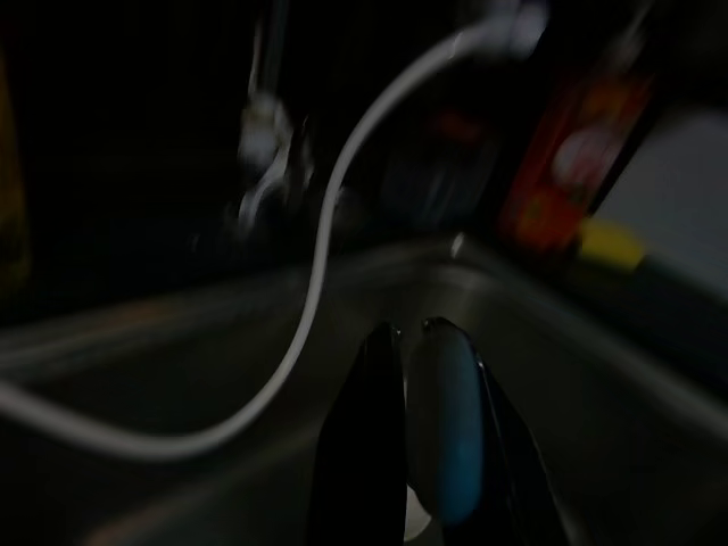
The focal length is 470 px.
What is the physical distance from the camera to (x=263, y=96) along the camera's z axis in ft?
1.20

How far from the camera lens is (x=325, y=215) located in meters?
0.40

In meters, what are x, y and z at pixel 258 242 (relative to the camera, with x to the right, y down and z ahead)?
(-0.102, -0.027, 0.421)

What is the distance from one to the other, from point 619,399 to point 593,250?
8.09 inches

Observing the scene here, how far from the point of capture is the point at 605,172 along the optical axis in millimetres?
545

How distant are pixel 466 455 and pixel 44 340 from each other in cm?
31.2

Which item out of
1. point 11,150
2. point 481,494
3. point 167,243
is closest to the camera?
point 481,494

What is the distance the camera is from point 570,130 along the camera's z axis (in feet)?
1.68

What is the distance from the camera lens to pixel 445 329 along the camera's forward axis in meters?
0.08

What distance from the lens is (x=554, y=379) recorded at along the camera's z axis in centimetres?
50.8

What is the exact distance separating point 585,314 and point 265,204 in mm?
353

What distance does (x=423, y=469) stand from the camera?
0.223 ft

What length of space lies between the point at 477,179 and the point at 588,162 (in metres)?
0.13

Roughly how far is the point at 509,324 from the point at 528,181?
0.576 ft

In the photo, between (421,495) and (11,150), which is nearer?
(421,495)

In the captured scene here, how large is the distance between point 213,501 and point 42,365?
21.8cm

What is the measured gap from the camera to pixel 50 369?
292 millimetres

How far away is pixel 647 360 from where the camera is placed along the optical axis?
1.486ft

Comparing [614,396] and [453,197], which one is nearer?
[614,396]

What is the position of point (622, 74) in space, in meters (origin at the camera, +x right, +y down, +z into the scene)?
(0.269, -0.212, 0.493)

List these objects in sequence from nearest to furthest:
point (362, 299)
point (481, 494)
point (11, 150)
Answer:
1. point (481, 494)
2. point (11, 150)
3. point (362, 299)

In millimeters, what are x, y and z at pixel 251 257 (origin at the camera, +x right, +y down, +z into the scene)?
(-105, -13, 408)
